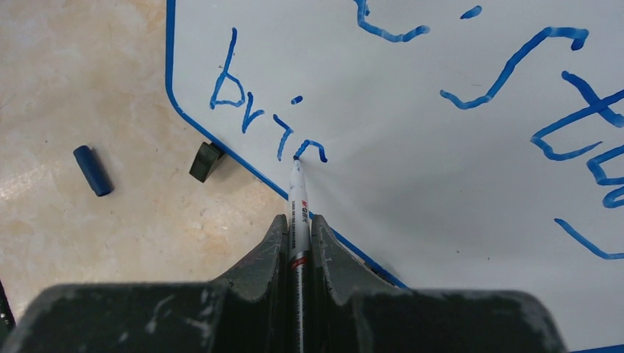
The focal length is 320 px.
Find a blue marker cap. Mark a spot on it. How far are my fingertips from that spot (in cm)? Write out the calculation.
Where the fingertips would meet: pixel (303, 222), depth ≈ 14.9 cm
Blue marker cap: pixel (87, 159), depth ≈ 25.0 cm
Forward = object depth − fingertip depth = 25.0 − 14.9 = 10.1 cm
Right of the fingertips ≈ -17.4 cm
Down from the fingertips ≈ -3.5 cm
Distance = √(forward² + right² + down²) = √(10.1² + (-17.4)² + (-3.5)²) = 20.4 cm
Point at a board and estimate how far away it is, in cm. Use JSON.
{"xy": [443, 104], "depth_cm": 13.3}
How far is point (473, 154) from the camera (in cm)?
13.9
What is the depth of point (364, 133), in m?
0.161
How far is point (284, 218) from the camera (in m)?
0.132
